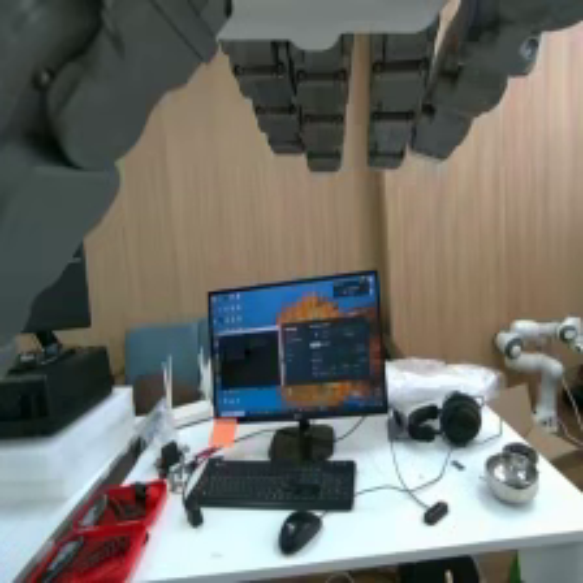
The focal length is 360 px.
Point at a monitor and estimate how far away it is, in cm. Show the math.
Pixel: (305, 350)
Endpoints: (214, 366), (380, 355)
Span in the image = sqrt((380 - 214)**2 + (366 - 355)**2) = 166 px
Physical span ~ 52.3 cm
Depth = focal length * physical span / span in the image = 360 * 52.3 / 166 = 113.4 cm
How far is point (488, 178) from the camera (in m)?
2.51
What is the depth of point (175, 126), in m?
2.67
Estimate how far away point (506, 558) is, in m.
1.72
